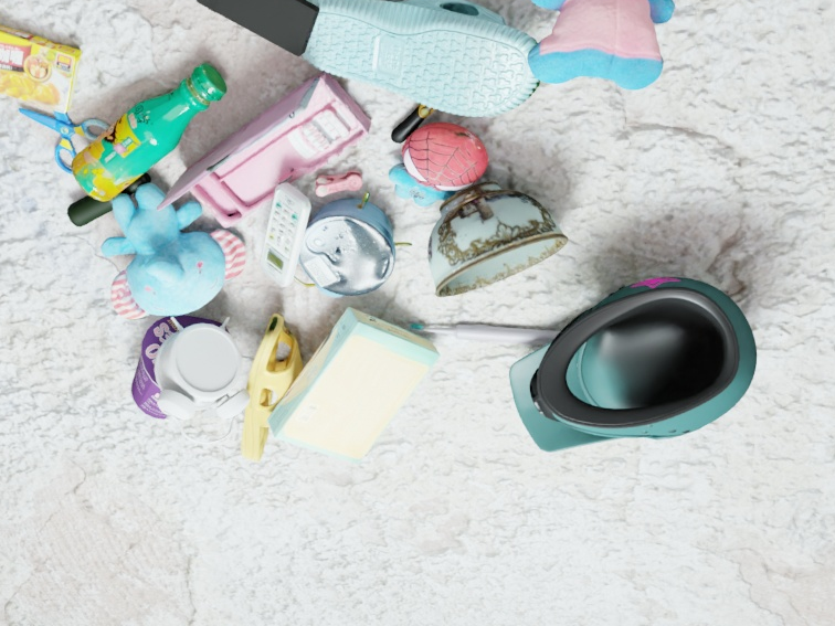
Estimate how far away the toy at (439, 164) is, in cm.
114.2
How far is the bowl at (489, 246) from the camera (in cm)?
114.3
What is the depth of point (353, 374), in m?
1.275
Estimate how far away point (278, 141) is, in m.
1.097
